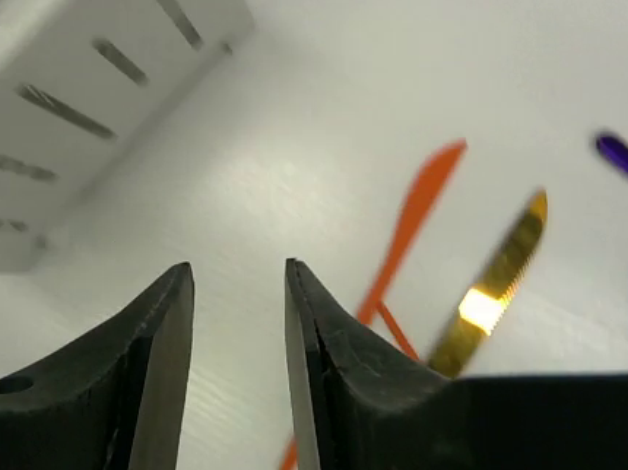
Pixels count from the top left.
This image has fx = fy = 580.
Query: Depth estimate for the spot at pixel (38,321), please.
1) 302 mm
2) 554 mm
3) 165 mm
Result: 1) 302 mm
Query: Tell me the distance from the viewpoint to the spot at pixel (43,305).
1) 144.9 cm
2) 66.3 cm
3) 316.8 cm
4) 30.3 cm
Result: 4) 30.3 cm
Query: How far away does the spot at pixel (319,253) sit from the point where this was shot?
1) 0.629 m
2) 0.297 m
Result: 2) 0.297 m
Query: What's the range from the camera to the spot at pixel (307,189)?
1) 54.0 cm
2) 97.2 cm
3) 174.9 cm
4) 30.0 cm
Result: 4) 30.0 cm
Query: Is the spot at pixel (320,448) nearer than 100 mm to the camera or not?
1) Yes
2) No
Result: 1) Yes
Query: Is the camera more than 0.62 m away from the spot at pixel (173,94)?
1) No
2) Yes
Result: 1) No
